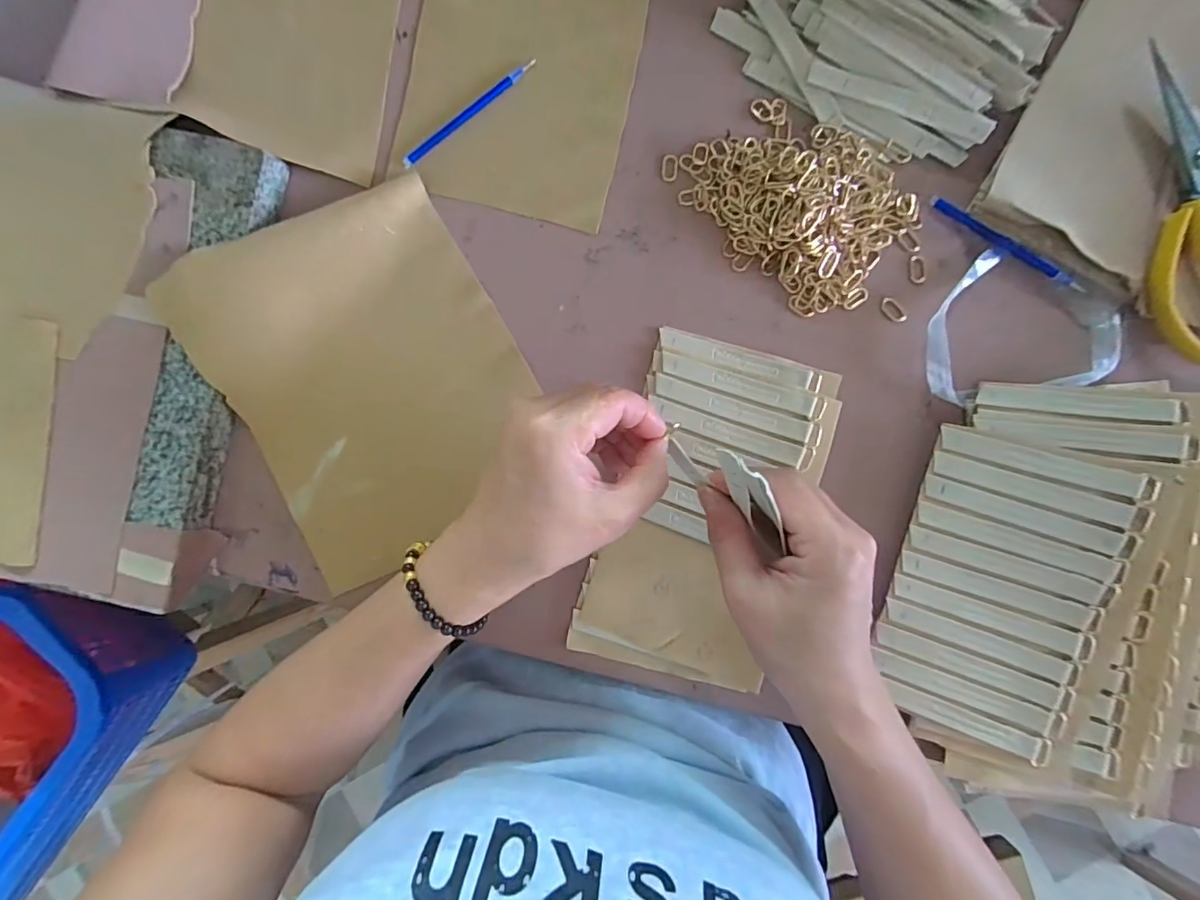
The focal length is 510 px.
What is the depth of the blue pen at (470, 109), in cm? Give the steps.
Opposite edges: (403, 165), (535, 59)
Real size across the line of sight ≈ 11.3 cm
Apparent size = sqrt((535 - 403)^2 + (165 - 59)^2) = 169 px
Depth = focal length * real size / apparent size = 510 * 11.3 / 169 = 34.1 cm
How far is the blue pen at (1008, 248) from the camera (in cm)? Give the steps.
Opposite edges: (931, 203), (1083, 290)
Real size across the line of sight ≈ 11.2 cm
Apparent size = sqrt((1083 - 931)^2 + (290 - 203)^2) = 175 px
Depth = focal length * real size / apparent size = 510 * 11.2 / 175 = 32.6 cm
